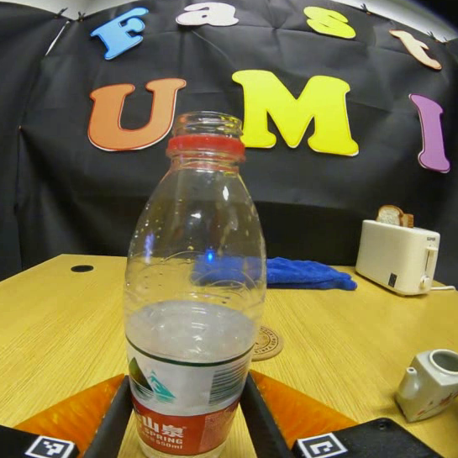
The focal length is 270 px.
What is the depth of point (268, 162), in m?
0.63
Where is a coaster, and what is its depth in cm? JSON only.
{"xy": [268, 341], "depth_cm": 29.1}
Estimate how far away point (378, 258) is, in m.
0.48
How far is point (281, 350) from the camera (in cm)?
27.5
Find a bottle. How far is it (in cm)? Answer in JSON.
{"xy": [197, 249], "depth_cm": 8.9}
